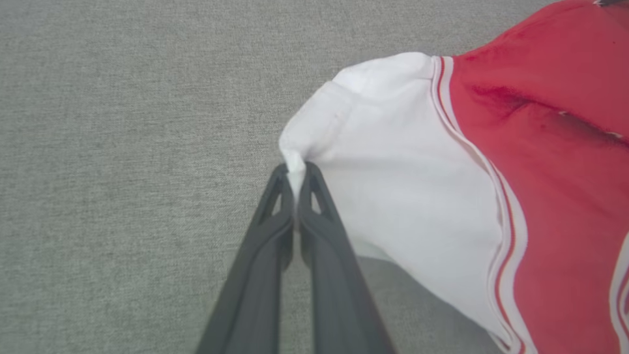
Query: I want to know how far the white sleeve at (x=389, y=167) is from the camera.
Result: 17.1 centimeters
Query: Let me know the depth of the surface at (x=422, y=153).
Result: 17.8 centimeters
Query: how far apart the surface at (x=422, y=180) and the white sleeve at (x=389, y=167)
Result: 2.1 centimeters
